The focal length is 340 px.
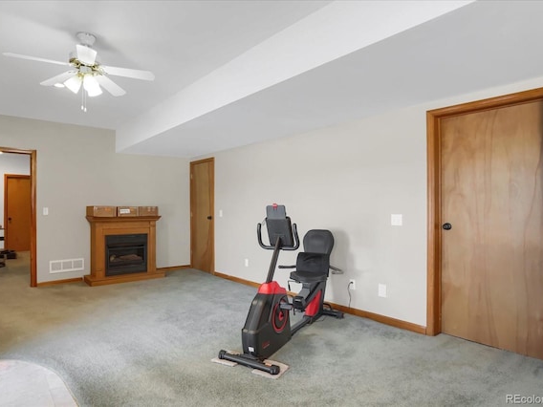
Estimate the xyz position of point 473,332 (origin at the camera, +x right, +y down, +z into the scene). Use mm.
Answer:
(1797, 1145, 3094)

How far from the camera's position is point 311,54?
2333 mm

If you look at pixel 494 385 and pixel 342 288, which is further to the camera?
pixel 342 288

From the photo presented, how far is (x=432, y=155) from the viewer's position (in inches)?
127

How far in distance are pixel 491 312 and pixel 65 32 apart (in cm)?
412

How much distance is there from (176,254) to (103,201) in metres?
1.63

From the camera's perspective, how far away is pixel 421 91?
9.51 ft

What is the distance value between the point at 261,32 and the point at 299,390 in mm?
2547

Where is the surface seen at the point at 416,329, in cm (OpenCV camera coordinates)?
(137, 119, 328)

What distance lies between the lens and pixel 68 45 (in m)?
2.72

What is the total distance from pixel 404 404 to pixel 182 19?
292cm

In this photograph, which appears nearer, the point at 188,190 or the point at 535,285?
the point at 535,285

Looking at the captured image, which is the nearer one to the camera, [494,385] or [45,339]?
[494,385]

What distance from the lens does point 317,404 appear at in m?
2.10

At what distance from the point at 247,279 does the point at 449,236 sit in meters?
2.99

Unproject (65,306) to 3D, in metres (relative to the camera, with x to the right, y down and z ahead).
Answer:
(-2.51, 1.25, 4.08)

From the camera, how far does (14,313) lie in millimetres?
3791

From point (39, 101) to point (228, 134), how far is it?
2.34m

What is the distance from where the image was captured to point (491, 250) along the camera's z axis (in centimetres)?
300

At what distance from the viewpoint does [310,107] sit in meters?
3.27

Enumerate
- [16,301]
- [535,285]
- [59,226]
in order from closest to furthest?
[535,285]
[16,301]
[59,226]

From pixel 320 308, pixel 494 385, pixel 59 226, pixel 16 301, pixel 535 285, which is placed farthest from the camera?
pixel 59 226

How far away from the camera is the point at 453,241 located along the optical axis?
127 inches
